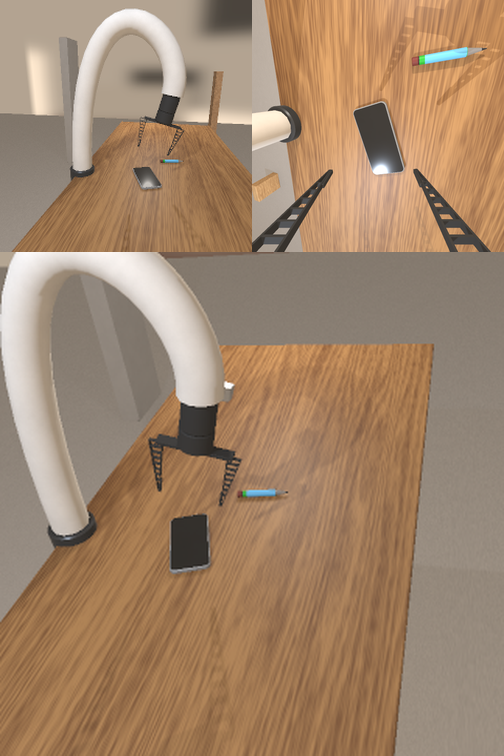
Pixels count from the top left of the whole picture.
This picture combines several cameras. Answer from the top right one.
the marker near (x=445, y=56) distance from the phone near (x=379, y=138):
17 cm
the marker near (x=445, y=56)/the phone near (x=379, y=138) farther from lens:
the phone
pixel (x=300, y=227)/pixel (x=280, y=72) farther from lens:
pixel (x=300, y=227)
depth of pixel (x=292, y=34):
26 cm
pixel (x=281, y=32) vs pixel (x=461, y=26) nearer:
pixel (x=461, y=26)
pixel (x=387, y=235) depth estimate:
32 cm
